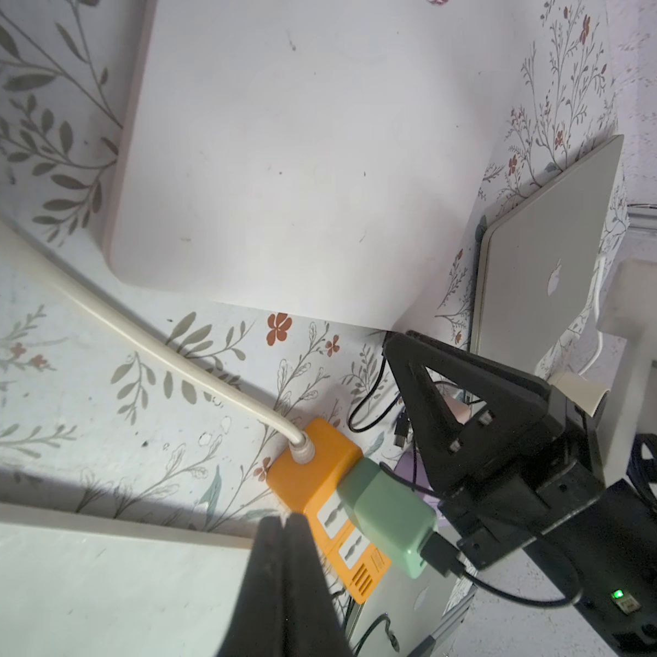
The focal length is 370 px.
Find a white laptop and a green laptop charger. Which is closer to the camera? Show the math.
White laptop: at (541, 242), depth ~ 32.5 cm
Green laptop charger: at (388, 512), depth ~ 17.3 cm
Compare the depths: 17.3 < 32.5
Answer: green laptop charger
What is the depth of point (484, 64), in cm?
18.7
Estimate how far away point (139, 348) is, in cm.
12.5
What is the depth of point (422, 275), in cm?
21.3
